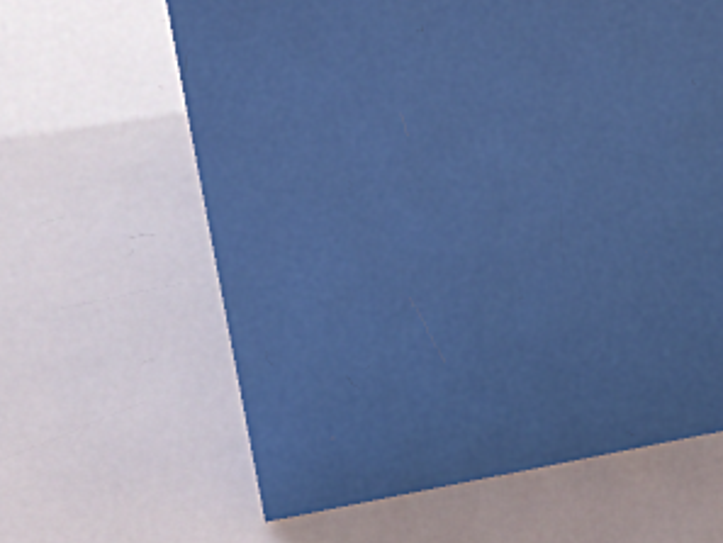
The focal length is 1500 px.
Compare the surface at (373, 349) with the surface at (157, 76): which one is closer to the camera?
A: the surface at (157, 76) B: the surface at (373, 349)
B
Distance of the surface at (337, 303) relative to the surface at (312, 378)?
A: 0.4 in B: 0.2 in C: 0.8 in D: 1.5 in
C
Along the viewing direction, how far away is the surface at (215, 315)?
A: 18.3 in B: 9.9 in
A
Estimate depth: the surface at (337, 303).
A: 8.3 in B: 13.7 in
B
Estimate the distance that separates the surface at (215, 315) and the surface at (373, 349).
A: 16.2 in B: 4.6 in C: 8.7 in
B
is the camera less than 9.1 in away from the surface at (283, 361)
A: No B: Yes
A
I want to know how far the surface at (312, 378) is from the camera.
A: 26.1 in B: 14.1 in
B
